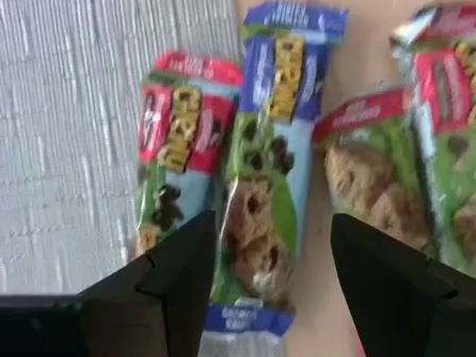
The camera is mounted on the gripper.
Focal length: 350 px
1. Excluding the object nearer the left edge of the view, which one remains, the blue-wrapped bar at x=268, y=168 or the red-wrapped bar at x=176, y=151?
the blue-wrapped bar
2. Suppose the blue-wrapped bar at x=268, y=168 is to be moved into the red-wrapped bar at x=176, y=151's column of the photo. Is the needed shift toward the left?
yes
